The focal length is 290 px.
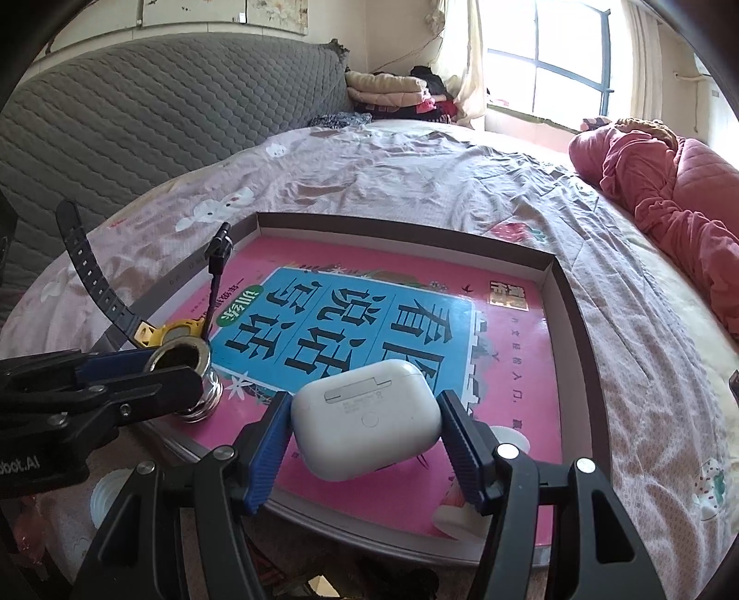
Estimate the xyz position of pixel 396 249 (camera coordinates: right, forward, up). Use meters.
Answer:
(0.027, 0.250, 0.066)

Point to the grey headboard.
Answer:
[162, 116]

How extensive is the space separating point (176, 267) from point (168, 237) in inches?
6.60

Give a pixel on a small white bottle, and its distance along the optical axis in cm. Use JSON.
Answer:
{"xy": [462, 508], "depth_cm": 8.4}

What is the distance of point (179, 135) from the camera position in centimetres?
57.0

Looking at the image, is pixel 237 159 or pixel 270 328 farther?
pixel 237 159

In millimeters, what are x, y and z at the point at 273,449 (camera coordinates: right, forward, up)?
(-33, 88, -44)

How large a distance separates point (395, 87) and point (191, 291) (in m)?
1.806

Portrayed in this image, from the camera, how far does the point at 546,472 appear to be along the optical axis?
66 millimetres

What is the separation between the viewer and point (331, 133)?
0.746m

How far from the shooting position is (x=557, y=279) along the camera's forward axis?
18.8 cm

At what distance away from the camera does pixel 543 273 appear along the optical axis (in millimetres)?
211

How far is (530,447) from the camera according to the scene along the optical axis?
4.58 inches

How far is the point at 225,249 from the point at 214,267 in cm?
1.0

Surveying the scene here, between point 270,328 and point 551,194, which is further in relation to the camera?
point 551,194

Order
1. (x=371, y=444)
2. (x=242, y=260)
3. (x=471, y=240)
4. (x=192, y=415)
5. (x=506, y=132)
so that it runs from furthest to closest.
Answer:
(x=506, y=132) → (x=242, y=260) → (x=471, y=240) → (x=192, y=415) → (x=371, y=444)

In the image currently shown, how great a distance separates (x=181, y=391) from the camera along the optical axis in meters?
0.097

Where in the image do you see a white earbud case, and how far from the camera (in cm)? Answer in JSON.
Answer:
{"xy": [367, 434], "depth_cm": 9.7}

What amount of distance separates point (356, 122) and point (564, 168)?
3.355 ft

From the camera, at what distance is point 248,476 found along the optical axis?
0.225 feet
